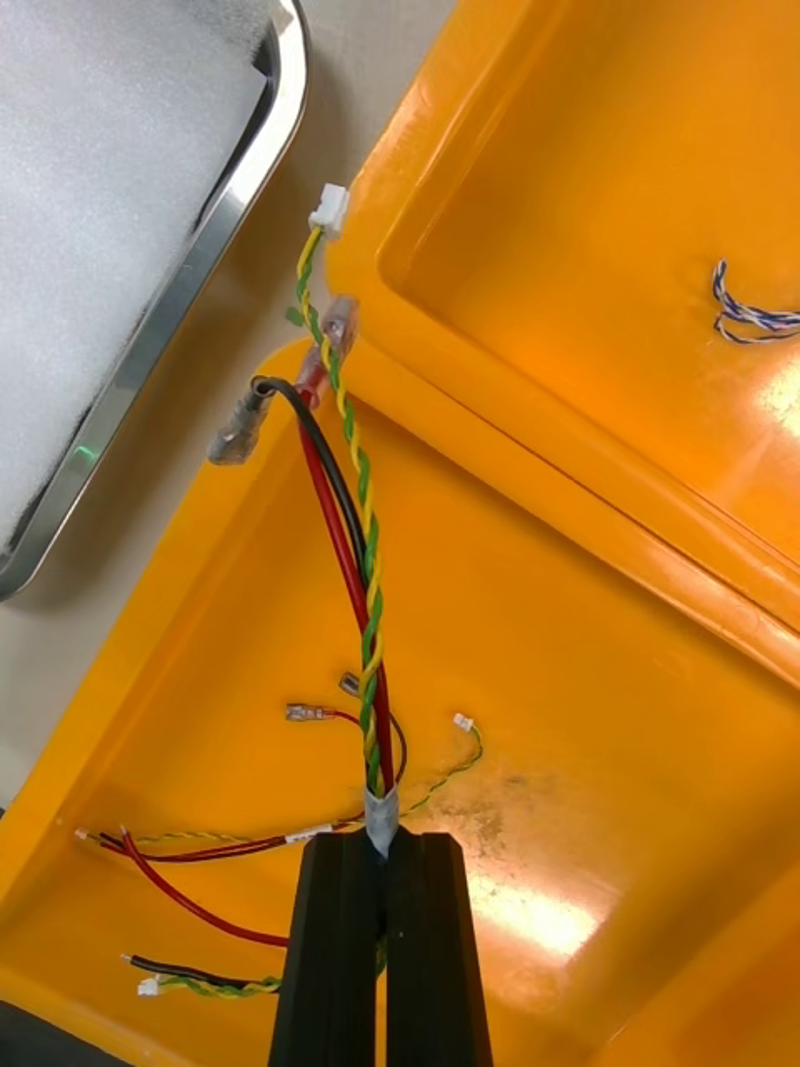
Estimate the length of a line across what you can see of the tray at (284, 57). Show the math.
Real size ≈ 21.3 cm
Edges: (31, 577), (304, 27)
Size in the image = √((304 - 31)² + (577 - 27)²) = 614 px
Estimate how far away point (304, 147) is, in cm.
23.8
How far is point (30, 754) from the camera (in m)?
0.319
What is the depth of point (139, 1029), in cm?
27.1
